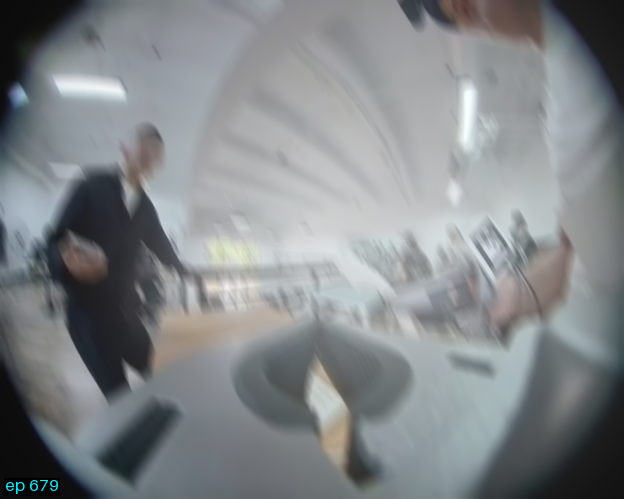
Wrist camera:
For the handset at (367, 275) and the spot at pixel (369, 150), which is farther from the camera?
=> The spot at pixel (369, 150).
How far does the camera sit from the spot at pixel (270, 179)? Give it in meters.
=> Around 4.49 m.
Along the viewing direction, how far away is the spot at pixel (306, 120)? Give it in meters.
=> Around 2.21 m.
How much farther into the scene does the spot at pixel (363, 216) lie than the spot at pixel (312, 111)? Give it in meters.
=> Around 3.54 m.
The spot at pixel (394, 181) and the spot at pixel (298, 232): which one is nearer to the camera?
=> The spot at pixel (394, 181).
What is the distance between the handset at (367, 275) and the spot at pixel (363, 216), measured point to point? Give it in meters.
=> Around 5.80 m.
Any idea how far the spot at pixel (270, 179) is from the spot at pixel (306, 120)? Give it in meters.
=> Around 2.62 m.
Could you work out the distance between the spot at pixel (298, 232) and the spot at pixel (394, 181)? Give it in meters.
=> Around 4.29 m.
